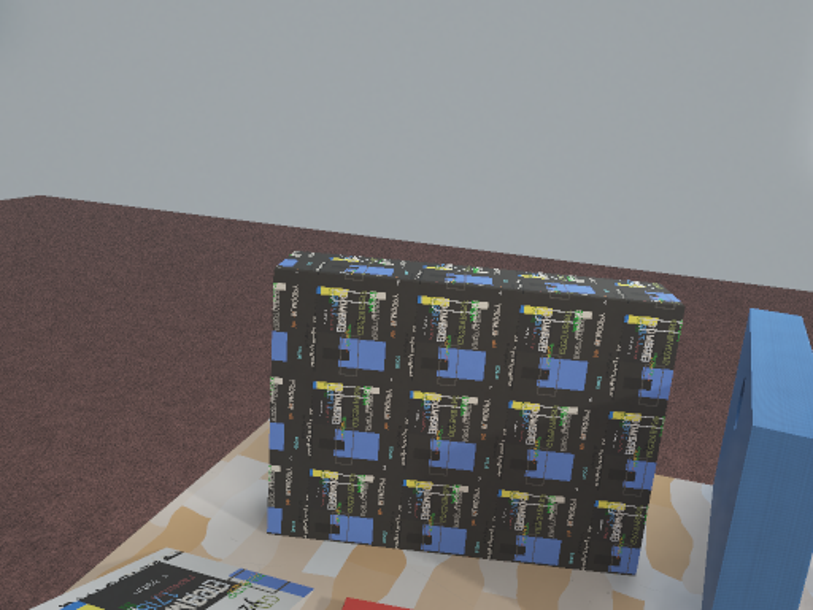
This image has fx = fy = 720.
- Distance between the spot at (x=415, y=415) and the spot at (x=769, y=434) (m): 0.17 m
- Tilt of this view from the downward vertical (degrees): 75°
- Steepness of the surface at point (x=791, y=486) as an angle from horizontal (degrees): 90°
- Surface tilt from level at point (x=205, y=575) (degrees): 17°
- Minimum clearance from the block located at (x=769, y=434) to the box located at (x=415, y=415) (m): 0.03 m
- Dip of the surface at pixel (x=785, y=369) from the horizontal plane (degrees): 0°
